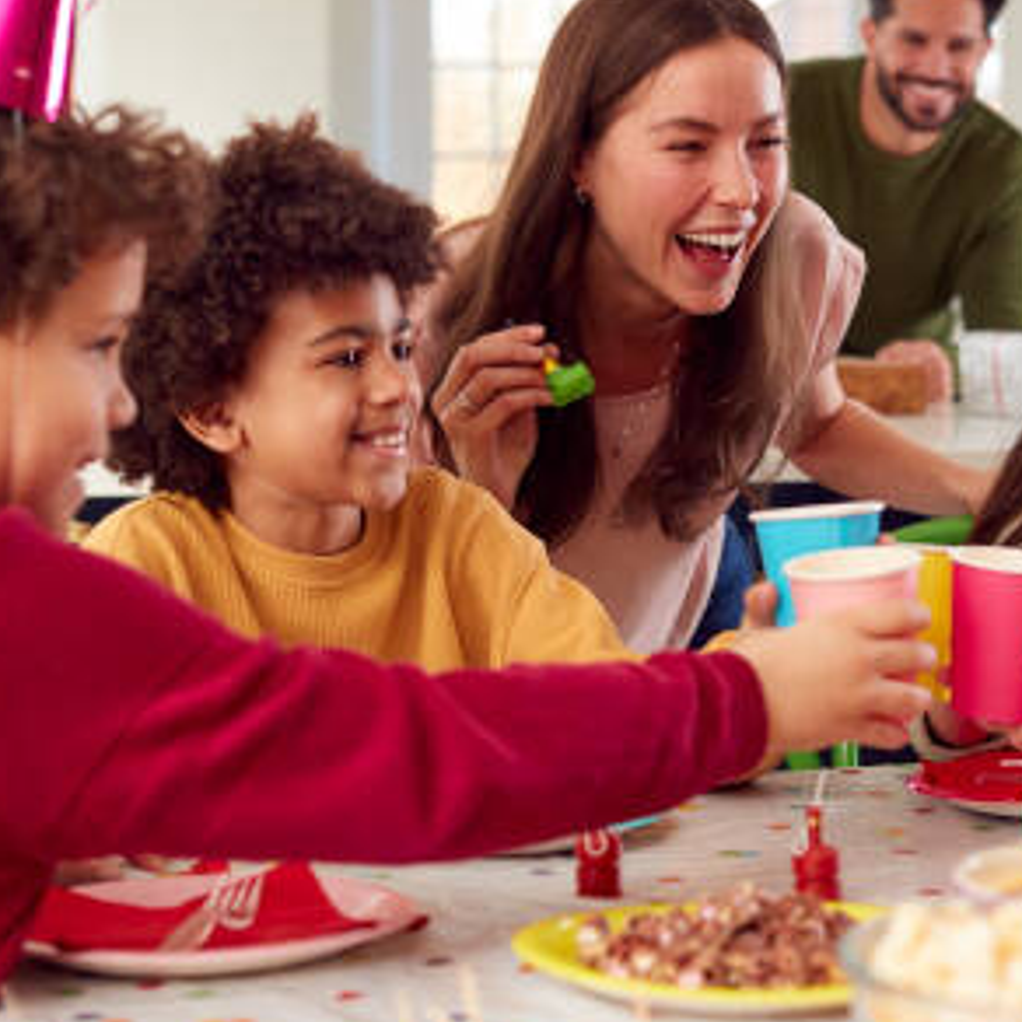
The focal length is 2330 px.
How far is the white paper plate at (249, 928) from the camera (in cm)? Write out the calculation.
Opposite edges: (26, 938), (428, 918)
Actual span ≈ 22.6 cm
Span in the image = √((428 - 26)² + (938 - 918)²) = 402 px
Distance from the camera = focal length · actual span / span in the image = 2330 · 22.6 / 402 = 131.0 cm
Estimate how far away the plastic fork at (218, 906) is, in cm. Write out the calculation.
Opposite edges: (157, 950), (265, 872)
Actual span ≈ 8.0 cm
Span in the image = √((265 - 157)² + (950 - 872)²) = 133 px
Distance from the camera = focal length · actual span / span in the image = 2330 · 8.0 / 133 = 140.2 cm
